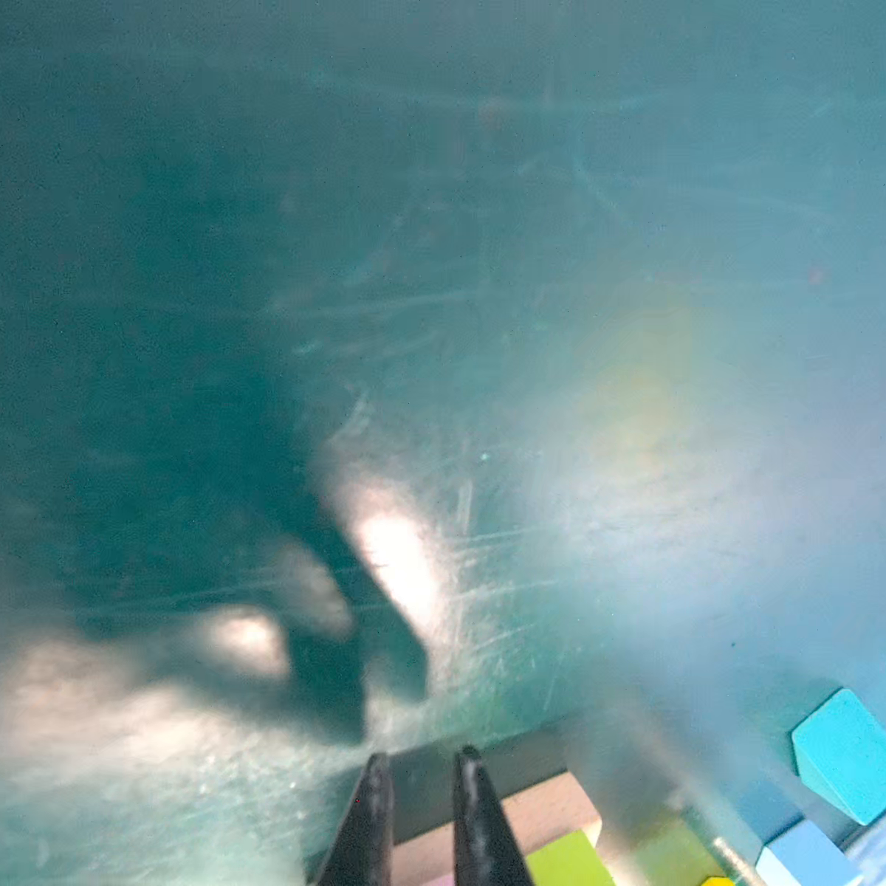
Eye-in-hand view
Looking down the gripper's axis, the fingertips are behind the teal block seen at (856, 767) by 6.8 cm.
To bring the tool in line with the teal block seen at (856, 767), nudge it right.
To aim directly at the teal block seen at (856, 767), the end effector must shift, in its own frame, down.
